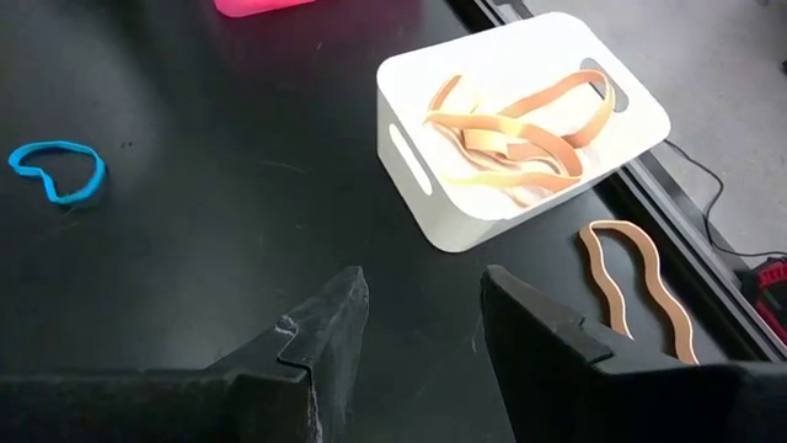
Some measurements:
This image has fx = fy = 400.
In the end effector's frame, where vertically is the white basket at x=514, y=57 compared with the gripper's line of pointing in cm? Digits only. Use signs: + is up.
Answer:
6.6
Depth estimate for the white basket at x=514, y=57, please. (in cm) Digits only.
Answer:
33.7
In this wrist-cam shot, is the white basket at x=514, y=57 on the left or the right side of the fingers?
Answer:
right
